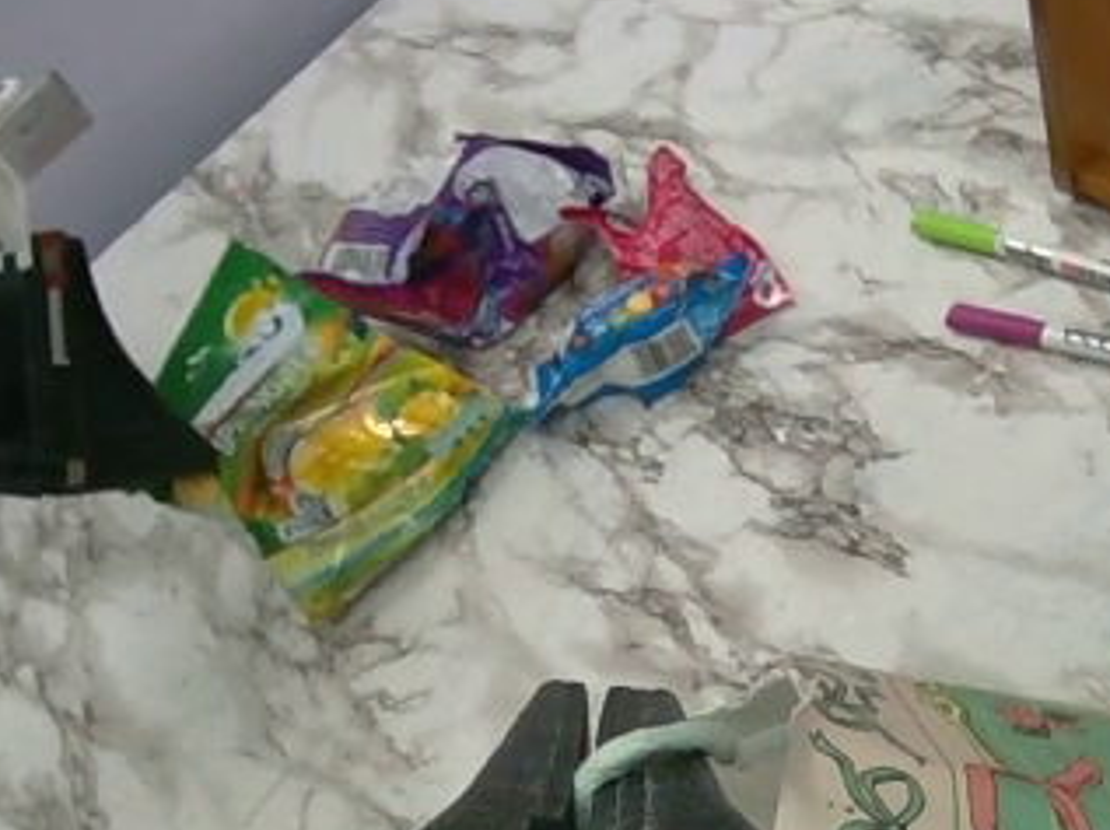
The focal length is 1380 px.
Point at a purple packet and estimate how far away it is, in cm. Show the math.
Position in the image: (460, 267)
Opposite edges: (382, 319), (558, 143)
Apparent span = √((558 − 382)² + (319 − 143)²) = 249 px
Real span ≈ 12.2 cm
Distance = focal length × real span ÷ apparent span = 1380 × 12.2 ÷ 249 = 67.6 cm
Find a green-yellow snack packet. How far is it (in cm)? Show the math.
Position in the image: (351, 436)
Opposite edges: (247, 528), (378, 332)
Apparent span = √((378 − 247)² + (528 − 332)²) = 236 px
Real span ≈ 10.7 cm
Distance = focal length × real span ÷ apparent span = 1380 × 10.7 ÷ 236 = 62.6 cm
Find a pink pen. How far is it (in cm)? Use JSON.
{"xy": [989, 323], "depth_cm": 57.6}
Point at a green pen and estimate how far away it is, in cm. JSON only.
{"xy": [950, 232], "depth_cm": 61.0}
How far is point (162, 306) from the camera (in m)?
0.783
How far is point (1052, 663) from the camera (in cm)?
49.9
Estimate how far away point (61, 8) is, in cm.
77.9
